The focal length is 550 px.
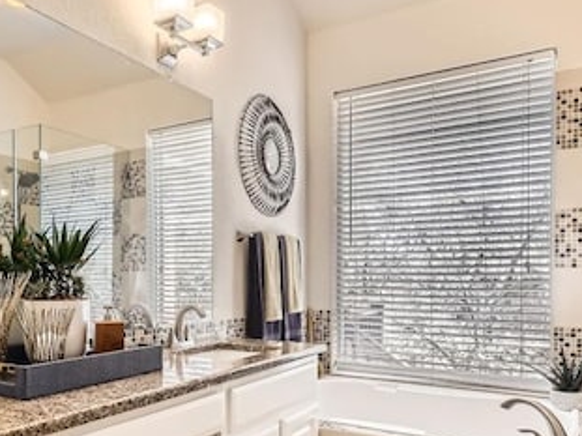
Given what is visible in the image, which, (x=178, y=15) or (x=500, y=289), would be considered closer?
(x=178, y=15)

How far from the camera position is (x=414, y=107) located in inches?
128

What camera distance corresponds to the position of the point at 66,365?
4.17 ft

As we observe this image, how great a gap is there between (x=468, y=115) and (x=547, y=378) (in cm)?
138

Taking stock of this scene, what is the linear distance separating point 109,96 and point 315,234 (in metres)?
1.74

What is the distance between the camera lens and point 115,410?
117 centimetres

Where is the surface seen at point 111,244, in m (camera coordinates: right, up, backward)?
(-0.65, -0.09, -1.89)

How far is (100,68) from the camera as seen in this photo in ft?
6.12

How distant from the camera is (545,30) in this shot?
301 centimetres

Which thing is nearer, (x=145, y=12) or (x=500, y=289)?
(x=145, y=12)

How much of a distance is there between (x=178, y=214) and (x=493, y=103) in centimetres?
176

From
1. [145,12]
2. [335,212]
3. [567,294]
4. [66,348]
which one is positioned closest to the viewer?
[66,348]

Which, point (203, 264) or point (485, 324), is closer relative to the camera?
point (203, 264)

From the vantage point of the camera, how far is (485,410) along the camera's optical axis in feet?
9.07

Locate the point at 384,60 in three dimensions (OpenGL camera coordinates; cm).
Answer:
(50, 87, -331)

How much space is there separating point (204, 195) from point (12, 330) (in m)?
1.17

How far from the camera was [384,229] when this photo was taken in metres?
3.24

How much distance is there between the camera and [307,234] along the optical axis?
3379 millimetres

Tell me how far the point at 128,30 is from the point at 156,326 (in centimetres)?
113

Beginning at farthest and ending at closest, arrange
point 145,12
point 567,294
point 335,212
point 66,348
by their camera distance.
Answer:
1. point 335,212
2. point 567,294
3. point 145,12
4. point 66,348

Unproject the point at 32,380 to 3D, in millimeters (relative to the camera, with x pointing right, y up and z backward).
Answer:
(-599, -377, -1160)

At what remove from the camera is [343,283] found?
3.30 metres

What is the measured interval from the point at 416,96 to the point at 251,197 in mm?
1130
